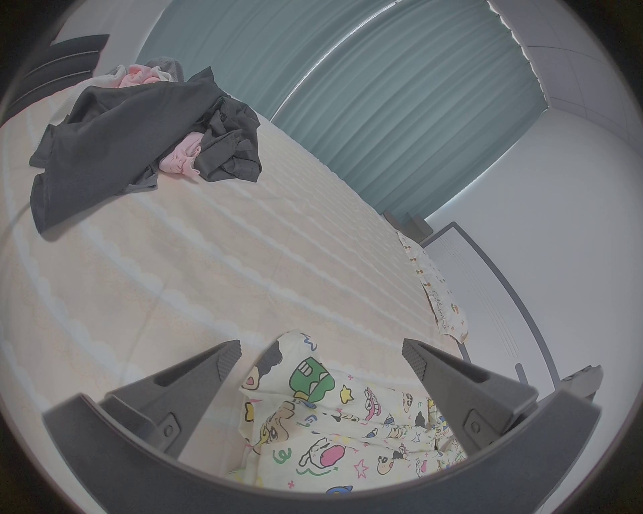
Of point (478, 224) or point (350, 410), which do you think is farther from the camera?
point (478, 224)

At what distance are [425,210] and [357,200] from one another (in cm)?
105.9

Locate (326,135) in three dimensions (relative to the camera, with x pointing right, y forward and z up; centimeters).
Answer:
(4.6, 117.8, 94.2)

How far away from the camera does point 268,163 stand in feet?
1.509

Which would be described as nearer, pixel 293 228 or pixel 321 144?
pixel 293 228

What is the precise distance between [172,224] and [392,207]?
175.0 centimetres

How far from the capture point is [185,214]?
18.8cm

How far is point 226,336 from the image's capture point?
14.7 centimetres

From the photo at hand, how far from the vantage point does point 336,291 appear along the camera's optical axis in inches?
12.19

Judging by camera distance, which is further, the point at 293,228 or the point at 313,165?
the point at 313,165

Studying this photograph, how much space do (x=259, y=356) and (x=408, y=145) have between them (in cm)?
165.0

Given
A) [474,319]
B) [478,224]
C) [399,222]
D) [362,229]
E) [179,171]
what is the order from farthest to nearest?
1. [399,222]
2. [478,224]
3. [474,319]
4. [362,229]
5. [179,171]

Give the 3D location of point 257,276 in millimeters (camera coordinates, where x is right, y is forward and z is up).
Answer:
(-81, 215, -26)

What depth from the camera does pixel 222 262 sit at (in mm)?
192

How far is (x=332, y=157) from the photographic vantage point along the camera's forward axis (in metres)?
1.293

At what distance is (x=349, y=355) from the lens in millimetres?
236

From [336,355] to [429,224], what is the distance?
69.66 inches

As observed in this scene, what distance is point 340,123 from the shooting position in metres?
1.114

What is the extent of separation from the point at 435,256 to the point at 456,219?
1.414ft

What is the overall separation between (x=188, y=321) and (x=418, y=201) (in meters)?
1.895

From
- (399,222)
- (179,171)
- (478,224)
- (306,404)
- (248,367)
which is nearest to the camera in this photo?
(306,404)

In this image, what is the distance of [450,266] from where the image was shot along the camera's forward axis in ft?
3.741

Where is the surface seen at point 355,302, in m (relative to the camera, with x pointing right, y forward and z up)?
(0.068, 0.329, -0.089)
